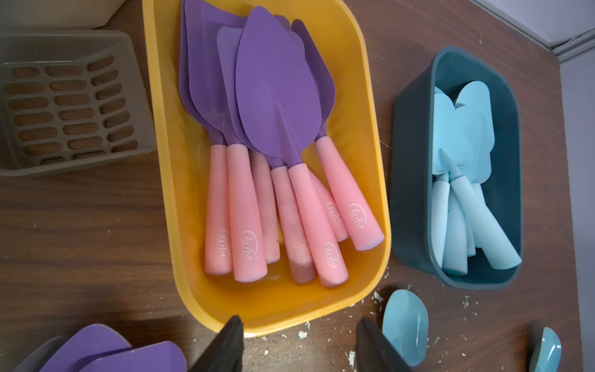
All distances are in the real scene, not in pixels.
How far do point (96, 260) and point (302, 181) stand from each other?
0.171 m

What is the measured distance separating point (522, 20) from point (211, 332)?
767 mm

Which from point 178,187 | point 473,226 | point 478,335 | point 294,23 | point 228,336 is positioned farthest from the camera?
point 478,335

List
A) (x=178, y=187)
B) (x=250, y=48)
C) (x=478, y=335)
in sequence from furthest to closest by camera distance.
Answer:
1. (x=478, y=335)
2. (x=250, y=48)
3. (x=178, y=187)

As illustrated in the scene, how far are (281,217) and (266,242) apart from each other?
0.024 m

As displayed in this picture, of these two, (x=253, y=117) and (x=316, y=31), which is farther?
(x=316, y=31)

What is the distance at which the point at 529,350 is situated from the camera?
0.355m

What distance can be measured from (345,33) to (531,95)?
1.708ft

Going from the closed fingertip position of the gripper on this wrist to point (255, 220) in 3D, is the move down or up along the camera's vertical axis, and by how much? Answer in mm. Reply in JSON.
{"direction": "up", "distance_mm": 30}

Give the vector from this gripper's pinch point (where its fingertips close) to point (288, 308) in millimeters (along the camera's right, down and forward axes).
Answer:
(-7, 29, 58)

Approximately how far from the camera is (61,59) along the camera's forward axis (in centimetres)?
15.9

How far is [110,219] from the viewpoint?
6.51 inches

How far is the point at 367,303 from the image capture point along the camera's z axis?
244 mm

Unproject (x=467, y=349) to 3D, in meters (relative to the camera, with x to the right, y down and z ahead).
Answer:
(0.247, 0.210, 0.299)

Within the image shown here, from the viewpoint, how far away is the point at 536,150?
42.5cm

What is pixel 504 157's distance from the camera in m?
0.290

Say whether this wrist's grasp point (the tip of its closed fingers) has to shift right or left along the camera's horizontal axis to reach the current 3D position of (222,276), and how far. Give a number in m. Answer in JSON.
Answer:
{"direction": "left", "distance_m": 0.062}

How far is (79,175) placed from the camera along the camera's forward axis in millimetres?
161

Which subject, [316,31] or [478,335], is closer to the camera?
[316,31]

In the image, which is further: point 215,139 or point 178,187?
point 215,139

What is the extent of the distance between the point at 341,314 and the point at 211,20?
0.285 m

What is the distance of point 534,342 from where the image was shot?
0.361 m

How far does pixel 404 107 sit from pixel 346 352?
279 millimetres

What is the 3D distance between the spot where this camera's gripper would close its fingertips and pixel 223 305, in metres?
0.079

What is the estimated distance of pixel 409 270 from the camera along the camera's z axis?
0.892 ft

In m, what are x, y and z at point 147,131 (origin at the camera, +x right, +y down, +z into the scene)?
(-0.115, -0.045, 0.160)

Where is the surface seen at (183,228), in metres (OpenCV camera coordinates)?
(-0.073, 0.021, 0.134)
